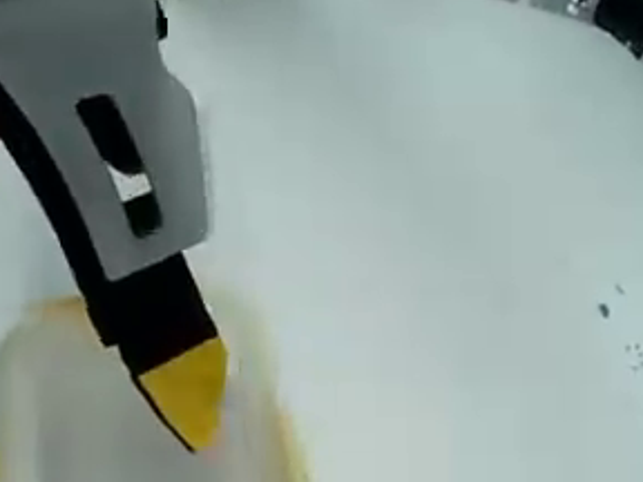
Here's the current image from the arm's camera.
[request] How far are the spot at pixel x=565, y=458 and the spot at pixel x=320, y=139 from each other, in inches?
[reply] 10.7 inches
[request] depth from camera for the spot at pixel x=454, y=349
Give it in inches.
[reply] 10.4 inches
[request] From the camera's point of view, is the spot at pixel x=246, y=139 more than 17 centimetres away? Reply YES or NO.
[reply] YES
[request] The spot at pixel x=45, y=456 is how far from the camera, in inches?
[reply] 7.3 inches
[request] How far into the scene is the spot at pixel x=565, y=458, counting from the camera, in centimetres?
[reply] 23.5 centimetres
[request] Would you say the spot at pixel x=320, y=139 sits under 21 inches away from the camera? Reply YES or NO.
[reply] YES
